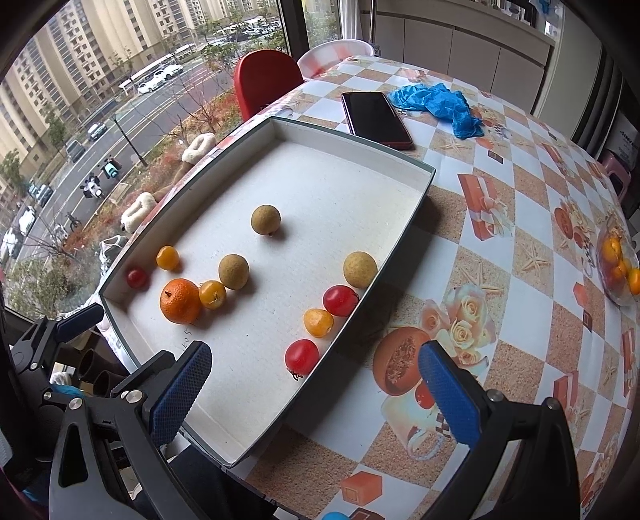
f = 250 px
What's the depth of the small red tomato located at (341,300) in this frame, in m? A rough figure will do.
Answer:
0.17 m
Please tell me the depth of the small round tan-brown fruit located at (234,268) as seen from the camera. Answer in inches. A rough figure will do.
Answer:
7 in
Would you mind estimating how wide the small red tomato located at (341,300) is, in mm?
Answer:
23 mm
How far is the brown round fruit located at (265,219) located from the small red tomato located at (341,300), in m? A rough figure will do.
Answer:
0.09 m
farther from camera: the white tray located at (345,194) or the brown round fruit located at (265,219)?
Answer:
the white tray
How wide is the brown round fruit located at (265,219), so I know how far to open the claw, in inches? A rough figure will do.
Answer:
1 in
